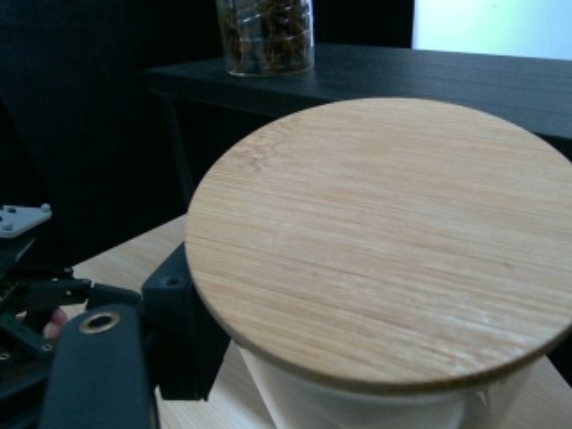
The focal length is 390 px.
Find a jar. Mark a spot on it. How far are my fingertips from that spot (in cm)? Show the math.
Where the fingertips would meet: at (372, 236), depth ≈ 11.2 cm
Jar: at (265, 25), depth ≈ 24.8 cm
Ahead = object depth - fingertip depth = 24.8 - 11.2 = 13.6 cm
Right of the fingertips ≈ -5.8 cm
Down from the fingertips ≈ -12.7 cm
Distance = sqrt(ahead^2 + right^2 + down^2) = sqrt(13.6^2 + (-5.8)^2 + (-12.7)^2) = 19.5 cm
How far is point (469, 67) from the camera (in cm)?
28.2
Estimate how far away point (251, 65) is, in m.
0.259
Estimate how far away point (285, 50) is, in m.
0.259
